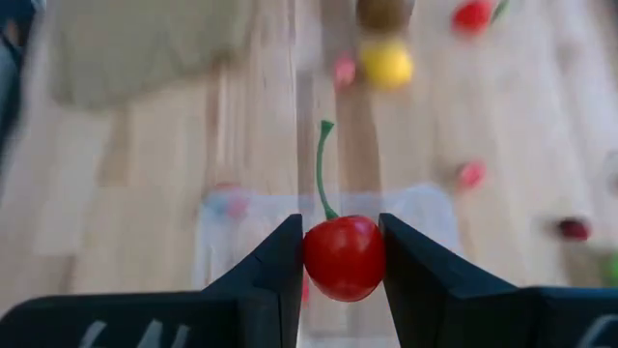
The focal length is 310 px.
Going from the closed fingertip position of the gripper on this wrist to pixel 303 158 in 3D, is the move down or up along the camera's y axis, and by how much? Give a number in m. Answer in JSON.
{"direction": "up", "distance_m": 0.036}

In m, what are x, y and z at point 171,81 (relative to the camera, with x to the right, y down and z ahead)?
(-0.164, -0.106, 0.354)

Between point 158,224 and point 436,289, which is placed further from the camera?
point 158,224

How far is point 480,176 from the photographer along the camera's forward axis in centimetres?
33.0

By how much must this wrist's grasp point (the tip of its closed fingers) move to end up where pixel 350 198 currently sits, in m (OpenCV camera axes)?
(0.025, 0.006, 0.215)

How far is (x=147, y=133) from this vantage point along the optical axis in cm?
33.8

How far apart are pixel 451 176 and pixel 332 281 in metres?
0.281

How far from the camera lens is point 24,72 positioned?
0.354 m

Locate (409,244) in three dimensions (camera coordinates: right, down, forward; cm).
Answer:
(2.4, 1.8, 8.1)

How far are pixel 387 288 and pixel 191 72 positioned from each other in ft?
1.135

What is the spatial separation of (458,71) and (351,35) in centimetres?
13.4

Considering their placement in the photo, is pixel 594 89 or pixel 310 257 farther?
pixel 594 89

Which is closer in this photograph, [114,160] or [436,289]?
[436,289]

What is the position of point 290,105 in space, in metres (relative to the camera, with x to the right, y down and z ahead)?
(-0.028, -0.077, 0.350)

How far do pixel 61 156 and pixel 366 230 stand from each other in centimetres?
37.3

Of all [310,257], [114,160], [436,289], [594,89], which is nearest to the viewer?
[436,289]

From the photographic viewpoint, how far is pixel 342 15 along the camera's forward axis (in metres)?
0.384

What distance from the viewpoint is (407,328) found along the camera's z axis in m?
0.080

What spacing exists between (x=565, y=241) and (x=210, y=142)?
383 mm

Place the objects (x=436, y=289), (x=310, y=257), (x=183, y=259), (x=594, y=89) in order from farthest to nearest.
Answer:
(x=594, y=89), (x=183, y=259), (x=310, y=257), (x=436, y=289)

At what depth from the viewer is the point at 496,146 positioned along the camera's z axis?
1.122 feet

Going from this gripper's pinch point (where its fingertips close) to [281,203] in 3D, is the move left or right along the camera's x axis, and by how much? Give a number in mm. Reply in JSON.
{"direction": "left", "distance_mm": 45}

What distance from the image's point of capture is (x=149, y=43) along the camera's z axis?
0.357m

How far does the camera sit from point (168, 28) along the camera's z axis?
0.362 m

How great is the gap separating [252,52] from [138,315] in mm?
373

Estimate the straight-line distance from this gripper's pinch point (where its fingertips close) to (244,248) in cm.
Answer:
22.2

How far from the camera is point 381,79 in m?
0.344
